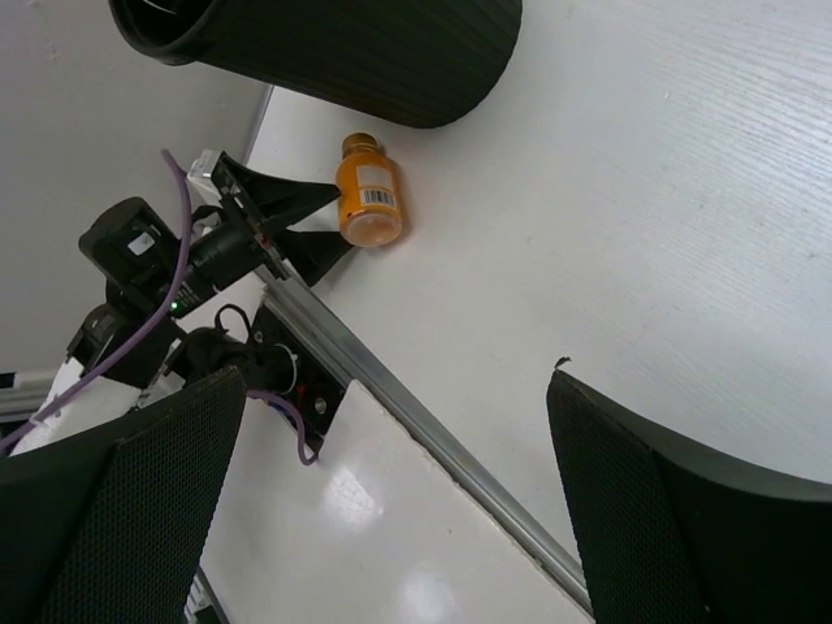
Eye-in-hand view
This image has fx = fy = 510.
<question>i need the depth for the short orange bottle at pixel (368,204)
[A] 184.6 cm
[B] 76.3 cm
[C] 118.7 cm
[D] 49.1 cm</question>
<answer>[D] 49.1 cm</answer>
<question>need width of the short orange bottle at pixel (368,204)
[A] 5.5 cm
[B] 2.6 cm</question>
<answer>[A] 5.5 cm</answer>
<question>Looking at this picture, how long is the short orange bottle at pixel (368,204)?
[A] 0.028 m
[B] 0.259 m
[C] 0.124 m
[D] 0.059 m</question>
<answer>[C] 0.124 m</answer>
